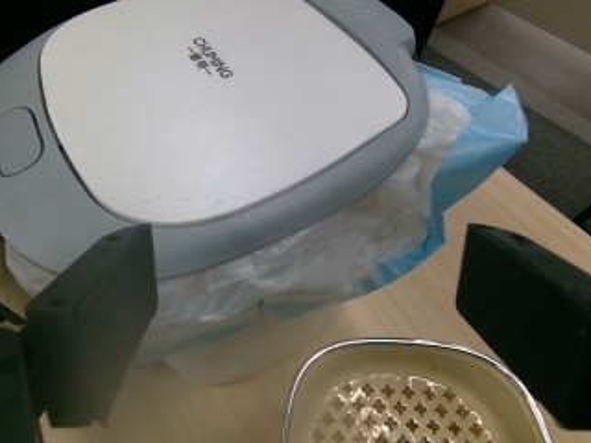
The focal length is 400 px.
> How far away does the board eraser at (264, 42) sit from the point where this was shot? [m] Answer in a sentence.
I can't see the board eraser here.
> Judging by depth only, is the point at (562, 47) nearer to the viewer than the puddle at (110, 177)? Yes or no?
There isn't a puddle in this view.
